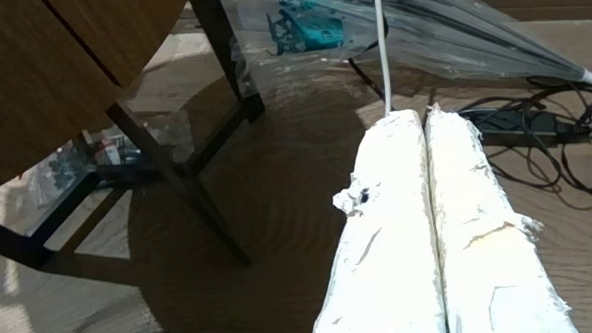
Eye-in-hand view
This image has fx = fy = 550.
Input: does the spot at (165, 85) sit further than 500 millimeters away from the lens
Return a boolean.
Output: True
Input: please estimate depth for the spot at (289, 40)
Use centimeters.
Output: Roughly 70.9 centimeters.
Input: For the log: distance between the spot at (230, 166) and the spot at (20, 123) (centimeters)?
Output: Roughly 50.5 centimeters.
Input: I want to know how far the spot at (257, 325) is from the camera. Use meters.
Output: It's about 0.708 meters away.
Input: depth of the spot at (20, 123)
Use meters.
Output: Looks like 0.304 meters.
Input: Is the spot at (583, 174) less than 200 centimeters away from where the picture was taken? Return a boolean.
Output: True
